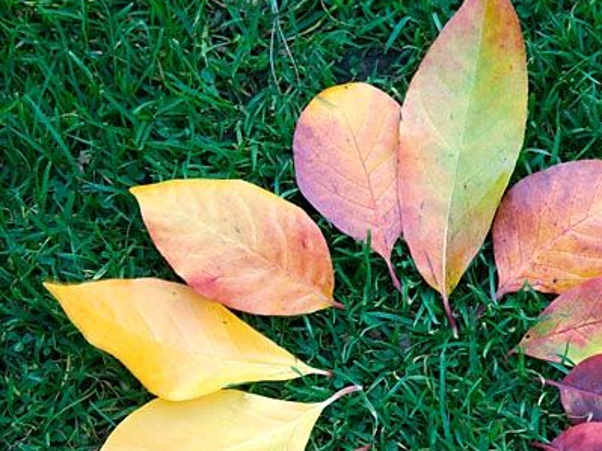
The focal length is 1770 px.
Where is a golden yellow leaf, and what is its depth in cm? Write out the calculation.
Pixel: (175, 335)
Edges: (46, 287), (323, 371)
Size in pixels = √((323 − 46)² + (371 − 287)²) = 289 px
Real size ≈ 11.2 cm
Depth = focal length × real size ÷ size in pixels = 1770 × 11.2 ÷ 289 = 68.6 cm
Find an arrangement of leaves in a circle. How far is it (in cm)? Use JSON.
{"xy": [441, 217], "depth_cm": 69.8}
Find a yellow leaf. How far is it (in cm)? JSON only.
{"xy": [462, 134], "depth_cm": 69.5}
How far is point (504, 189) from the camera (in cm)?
70.2
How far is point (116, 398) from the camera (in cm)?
70.5
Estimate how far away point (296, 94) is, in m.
0.72
